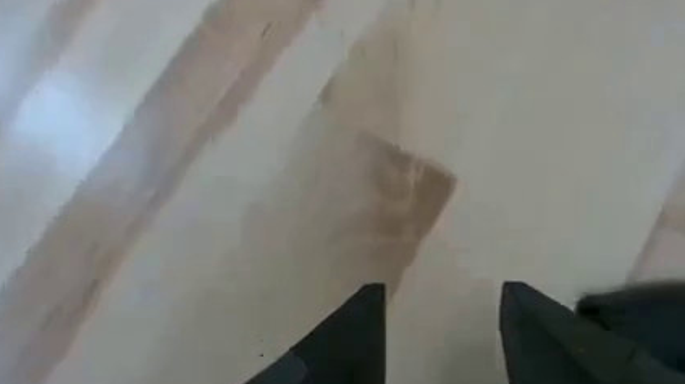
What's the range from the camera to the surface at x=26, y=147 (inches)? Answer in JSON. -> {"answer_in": 6.2}
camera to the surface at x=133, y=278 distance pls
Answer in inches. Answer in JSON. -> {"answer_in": 5.4}
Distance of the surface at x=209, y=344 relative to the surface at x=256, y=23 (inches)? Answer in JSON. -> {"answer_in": 3.5}
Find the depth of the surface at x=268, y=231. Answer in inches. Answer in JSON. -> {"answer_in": 5.3}
